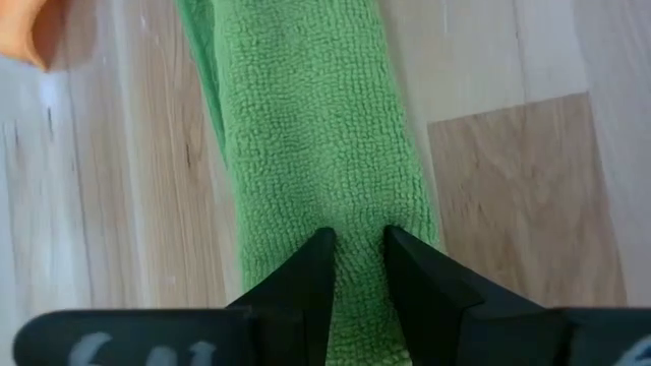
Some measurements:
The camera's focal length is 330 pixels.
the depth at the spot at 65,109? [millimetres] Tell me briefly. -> The spot at 65,109 has a depth from the camera of 146 millimetres.
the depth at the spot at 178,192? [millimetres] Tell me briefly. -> The spot at 178,192 has a depth from the camera of 131 millimetres.
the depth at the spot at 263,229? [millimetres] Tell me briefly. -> The spot at 263,229 has a depth from the camera of 111 millimetres.
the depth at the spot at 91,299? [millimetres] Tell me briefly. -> The spot at 91,299 has a depth from the camera of 149 millimetres.
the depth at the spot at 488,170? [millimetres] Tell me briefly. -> The spot at 488,170 has a depth from the camera of 94 millimetres.
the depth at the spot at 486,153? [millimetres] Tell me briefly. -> The spot at 486,153 has a depth from the camera of 94 millimetres.
